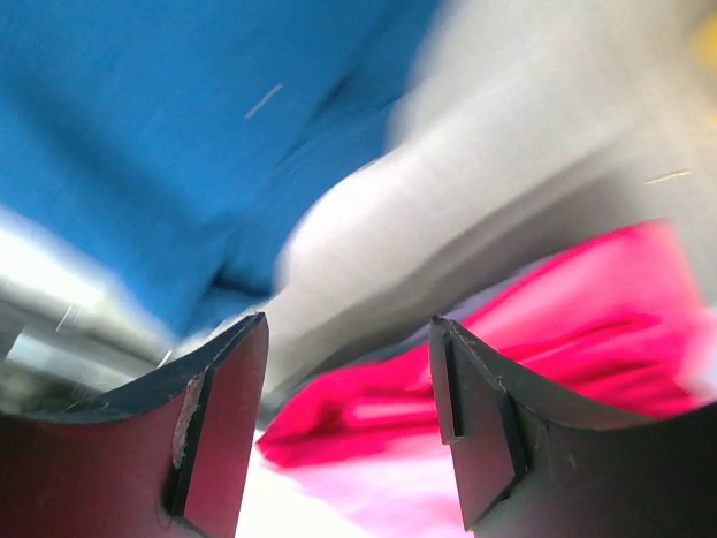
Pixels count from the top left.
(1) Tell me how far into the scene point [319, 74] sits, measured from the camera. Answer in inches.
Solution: 6.8 in
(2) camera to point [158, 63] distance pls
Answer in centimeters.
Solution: 16.4 cm
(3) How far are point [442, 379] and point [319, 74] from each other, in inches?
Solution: 4.8 in
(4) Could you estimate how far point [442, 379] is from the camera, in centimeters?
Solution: 13.6 cm
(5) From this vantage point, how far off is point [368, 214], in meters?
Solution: 0.219 m
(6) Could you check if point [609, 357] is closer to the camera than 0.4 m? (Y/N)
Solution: Y
